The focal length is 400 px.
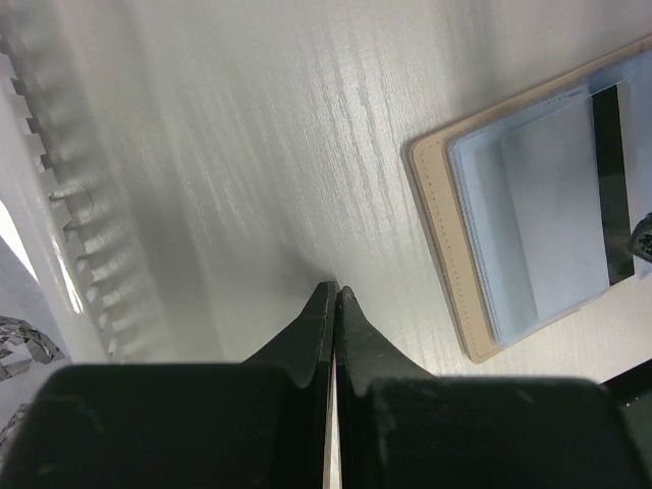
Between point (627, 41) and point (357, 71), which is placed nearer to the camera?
point (357, 71)

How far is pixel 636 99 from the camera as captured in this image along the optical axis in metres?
0.160

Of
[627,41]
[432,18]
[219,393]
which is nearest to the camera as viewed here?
[219,393]

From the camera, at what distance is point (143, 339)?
5.47 inches

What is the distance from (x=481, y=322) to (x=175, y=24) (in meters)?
0.159

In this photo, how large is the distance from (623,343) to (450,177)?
5.76 inches

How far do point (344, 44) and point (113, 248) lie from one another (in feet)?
0.325

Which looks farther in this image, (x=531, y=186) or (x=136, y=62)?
(x=531, y=186)

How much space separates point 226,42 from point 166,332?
0.098 metres

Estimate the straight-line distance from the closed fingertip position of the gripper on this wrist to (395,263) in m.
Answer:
0.028

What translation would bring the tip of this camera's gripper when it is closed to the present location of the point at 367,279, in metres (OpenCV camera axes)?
(0.013, -0.006, 0.005)

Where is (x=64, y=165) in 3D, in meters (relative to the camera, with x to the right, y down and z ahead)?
(-0.079, -0.024, 0.117)

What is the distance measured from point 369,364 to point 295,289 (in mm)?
73

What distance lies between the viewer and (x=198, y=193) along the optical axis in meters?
0.129

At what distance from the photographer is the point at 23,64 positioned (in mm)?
107

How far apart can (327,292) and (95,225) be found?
77mm

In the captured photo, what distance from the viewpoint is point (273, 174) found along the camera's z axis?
13.3 cm

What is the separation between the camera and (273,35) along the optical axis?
12.1 cm

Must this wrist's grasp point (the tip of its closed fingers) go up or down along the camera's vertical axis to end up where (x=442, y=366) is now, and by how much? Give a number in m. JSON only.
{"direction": "down", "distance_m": 0.035}

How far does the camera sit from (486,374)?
18.6cm

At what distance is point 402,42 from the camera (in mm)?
131

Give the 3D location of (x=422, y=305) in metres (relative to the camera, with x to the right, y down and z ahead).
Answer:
(0.038, 0.025, 0.164)

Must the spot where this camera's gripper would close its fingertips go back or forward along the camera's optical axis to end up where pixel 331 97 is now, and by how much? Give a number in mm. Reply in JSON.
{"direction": "back", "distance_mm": 19}

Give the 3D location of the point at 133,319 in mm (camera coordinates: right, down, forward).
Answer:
(-68, 26, 136)

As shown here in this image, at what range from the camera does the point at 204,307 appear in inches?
5.56

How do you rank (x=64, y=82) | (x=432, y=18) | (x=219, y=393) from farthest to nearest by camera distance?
(x=432, y=18), (x=64, y=82), (x=219, y=393)

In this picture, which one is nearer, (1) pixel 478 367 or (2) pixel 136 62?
(2) pixel 136 62
